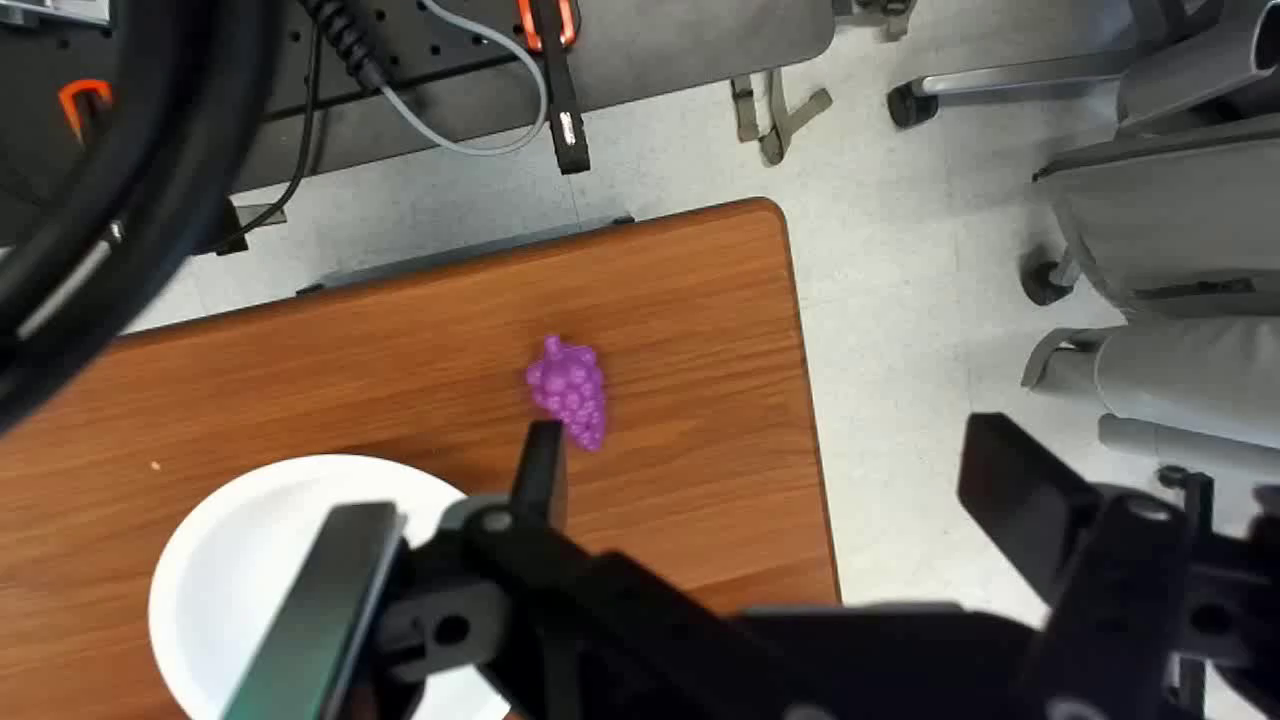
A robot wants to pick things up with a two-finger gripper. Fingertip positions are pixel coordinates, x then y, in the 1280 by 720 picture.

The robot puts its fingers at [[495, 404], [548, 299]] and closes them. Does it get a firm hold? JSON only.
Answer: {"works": false, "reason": "slips"}

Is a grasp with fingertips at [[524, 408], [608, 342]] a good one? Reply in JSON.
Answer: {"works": true}

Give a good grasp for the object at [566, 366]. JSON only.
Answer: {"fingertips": [[549, 427], [600, 323]]}

